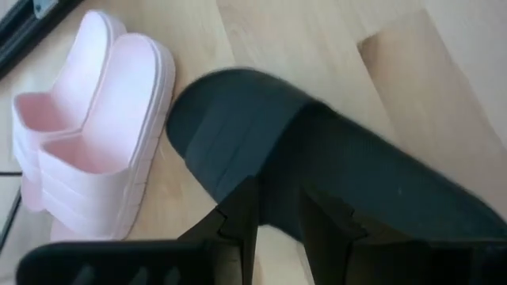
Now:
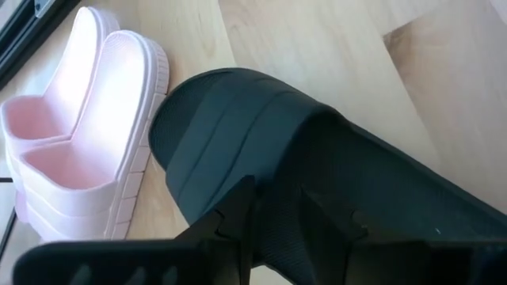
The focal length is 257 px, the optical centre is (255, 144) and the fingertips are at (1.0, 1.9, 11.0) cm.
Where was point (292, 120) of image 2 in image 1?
[287, 112]
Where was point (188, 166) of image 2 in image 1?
[202, 155]
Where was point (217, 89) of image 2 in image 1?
[227, 88]
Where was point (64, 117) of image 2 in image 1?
[73, 112]
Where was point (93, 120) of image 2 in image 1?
[103, 115]
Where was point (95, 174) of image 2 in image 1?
[108, 162]
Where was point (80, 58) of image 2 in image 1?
[89, 58]
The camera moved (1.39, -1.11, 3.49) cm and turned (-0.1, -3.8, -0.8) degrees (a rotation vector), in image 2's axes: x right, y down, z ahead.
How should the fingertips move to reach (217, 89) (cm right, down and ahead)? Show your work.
Match in image 1: (227, 88)
Lens distortion: small
Corrected for the turn = (227, 88) rotated by (0.1, 3.8, 0.8) degrees = (245, 88)
Disparity in x = 245 - 217 = 28 px
Pixels from centre = 245 - 255 = -10 px
Depth = (focal length * move right - pixels from centre * move ahead) / disparity = (257 * 1.39 - (-10) * 3.49) / 28 = (357.23 - (-34.9)) / 28 = 392.13 / 28 = 14.0 cm
Right of the camera = (x - centre x) * depth / focal length = (217 - 255) * 14.0 / 257 = -2.1 cm
Down from the camera = (y - centre y) * depth / focal length = (89 - 144) * 14.0 / 257 = -3.0 cm
Offset = (right, down, depth) - fingertips = (-2.1, -3.0, 14.0) - (1.0, 1.9, 11.0) = (-3.1, -4.9, 3.0) cm
Would the fingertips close on that exact spot? no
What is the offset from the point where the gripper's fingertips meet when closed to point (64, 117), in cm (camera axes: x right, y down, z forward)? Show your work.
Match in image 1: (73, 112)
Lens distortion: small
Corrected for the turn = (73, 112) rotated by (0.1, 3.8, 0.8) degrees = (98, 111)
Disparity in x = 98 - 64 = 34 px
Pixels from centre = 98 - 255 = -157 px
Depth = (focal length * move right - pixels from centre * move ahead) / disparity = (257 * 1.39 - (-157) * 3.49) / 34 = (357.23 - (-547.93)) / 34 = 905.16 / 34 = 26.6 cm
Right of the camera ≈ -20.0 cm
Down from the camera ≈ -2.9 cm
Offset = (right, down, depth) - fingertips = (-20.0, -2.9, 26.6) - (1.0, 1.9, 11.0) = (-21.0, -4.8, 15.6) cm
Would the fingertips close on that exact spot? no
